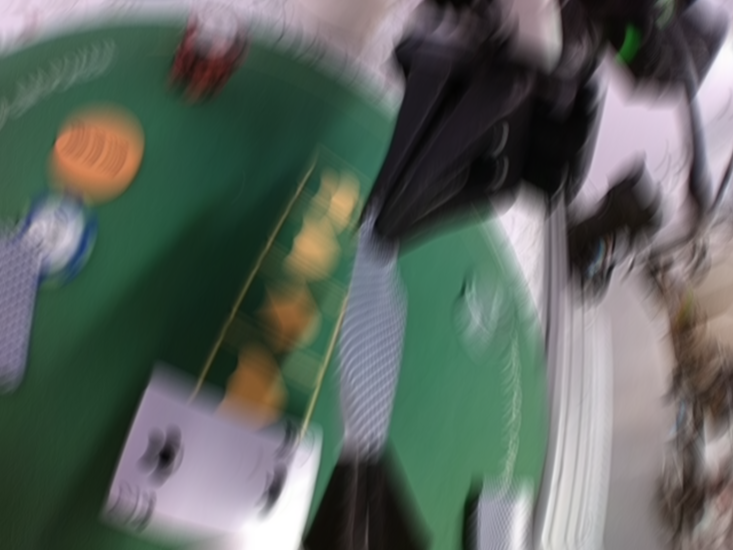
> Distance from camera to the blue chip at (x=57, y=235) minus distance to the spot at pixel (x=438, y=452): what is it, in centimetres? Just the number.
-8
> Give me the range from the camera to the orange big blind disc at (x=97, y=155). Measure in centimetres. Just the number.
16
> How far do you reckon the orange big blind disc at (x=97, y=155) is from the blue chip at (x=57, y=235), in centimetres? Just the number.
5
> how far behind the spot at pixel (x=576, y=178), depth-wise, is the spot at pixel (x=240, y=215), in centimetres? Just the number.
5
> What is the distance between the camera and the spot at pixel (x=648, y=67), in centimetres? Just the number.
16
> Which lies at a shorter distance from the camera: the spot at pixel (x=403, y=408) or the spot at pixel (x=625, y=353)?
spot at pixel (x=403, y=408)
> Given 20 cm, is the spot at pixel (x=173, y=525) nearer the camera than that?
yes
